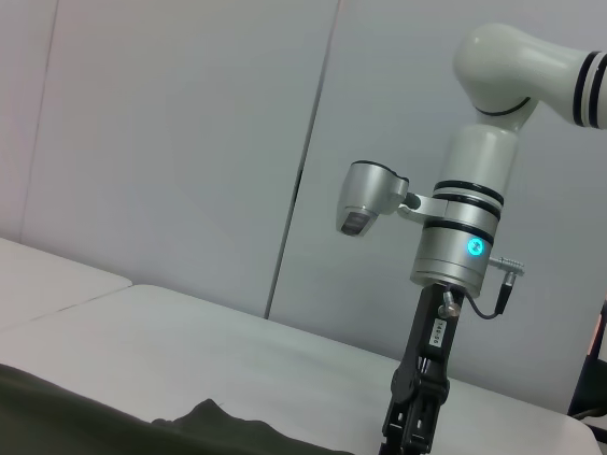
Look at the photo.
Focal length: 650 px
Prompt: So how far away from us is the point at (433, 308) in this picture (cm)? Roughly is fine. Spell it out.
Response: forty-nine centimetres

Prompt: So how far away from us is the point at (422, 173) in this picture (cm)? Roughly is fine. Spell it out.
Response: seventy-eight centimetres

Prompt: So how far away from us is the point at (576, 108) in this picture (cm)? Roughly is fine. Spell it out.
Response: forty-nine centimetres

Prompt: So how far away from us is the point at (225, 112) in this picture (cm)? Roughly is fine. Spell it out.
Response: eighty-three centimetres

